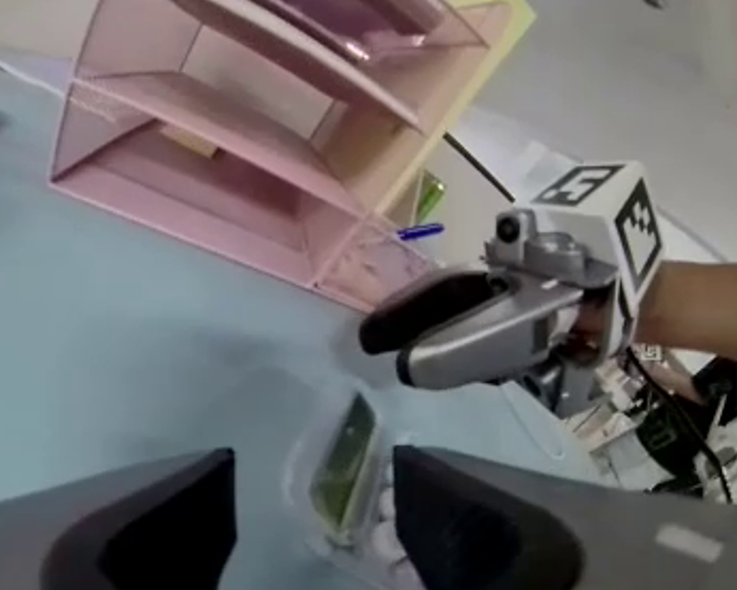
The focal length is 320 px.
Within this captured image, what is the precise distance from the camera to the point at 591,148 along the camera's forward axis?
343.6 cm

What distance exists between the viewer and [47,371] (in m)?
0.10

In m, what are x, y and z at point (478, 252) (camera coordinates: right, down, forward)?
(0.386, -0.148, 1.118)

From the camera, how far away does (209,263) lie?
227 millimetres

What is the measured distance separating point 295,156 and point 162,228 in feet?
0.49

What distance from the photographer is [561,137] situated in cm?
373.7

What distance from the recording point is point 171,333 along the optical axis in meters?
0.16

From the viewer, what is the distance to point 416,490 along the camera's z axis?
0.08 m

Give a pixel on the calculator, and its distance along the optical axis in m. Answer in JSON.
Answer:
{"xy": [350, 467], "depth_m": 0.154}

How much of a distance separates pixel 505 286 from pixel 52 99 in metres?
0.51

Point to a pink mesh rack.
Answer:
(250, 73)

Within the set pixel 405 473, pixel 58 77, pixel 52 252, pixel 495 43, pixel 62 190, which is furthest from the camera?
pixel 58 77

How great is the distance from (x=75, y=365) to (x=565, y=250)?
258mm

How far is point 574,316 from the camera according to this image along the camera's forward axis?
6.61 inches

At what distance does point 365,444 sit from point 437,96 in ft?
0.89

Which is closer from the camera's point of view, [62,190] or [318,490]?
[318,490]

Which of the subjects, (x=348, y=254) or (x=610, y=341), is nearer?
(x=610, y=341)

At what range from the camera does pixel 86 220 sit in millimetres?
167

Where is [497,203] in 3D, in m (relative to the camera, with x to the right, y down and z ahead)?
(0.420, -0.292, 1.006)
